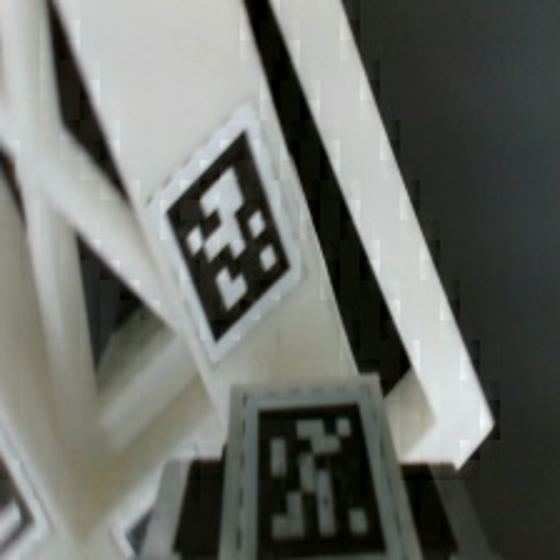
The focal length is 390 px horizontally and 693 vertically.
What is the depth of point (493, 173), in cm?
18.8
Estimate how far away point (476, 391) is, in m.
0.176
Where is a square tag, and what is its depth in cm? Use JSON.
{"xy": [226, 233], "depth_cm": 9.3}
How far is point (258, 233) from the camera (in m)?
0.093
